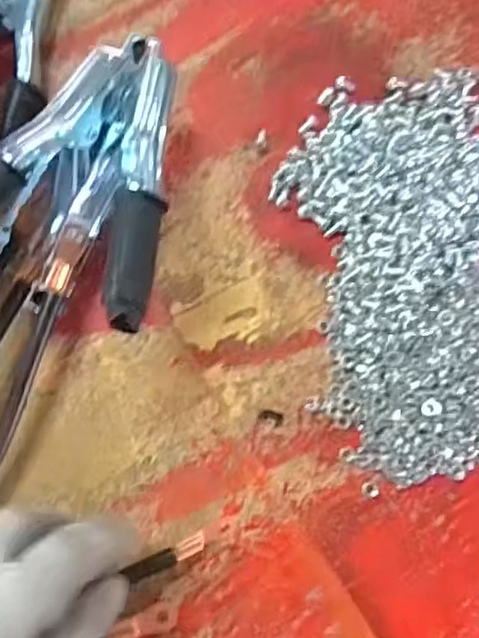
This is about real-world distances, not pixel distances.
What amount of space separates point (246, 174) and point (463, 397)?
0.170 meters

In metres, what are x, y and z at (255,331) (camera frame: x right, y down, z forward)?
(0.009, 0.007, 0.345)

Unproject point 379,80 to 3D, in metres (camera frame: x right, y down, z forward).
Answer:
(0.081, -0.138, 0.374)

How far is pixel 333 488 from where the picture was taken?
0.333 metres

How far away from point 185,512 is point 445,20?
32.4cm

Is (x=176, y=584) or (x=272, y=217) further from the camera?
(x=272, y=217)

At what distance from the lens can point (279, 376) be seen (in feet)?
1.122

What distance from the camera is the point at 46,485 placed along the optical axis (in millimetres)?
324

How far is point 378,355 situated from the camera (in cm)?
33.6

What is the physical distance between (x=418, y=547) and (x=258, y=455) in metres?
0.097

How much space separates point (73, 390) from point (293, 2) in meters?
0.259

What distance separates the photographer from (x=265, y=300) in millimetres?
349

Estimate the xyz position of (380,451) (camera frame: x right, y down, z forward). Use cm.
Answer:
(7.4, 7.0, 33.4)

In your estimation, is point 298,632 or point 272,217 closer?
point 298,632

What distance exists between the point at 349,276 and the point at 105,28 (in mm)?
201

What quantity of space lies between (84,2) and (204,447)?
26.4 centimetres

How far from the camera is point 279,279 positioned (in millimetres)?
351

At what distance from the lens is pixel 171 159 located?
14.03 inches

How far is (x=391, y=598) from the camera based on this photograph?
12.89 inches

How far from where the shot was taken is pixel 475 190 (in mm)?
357
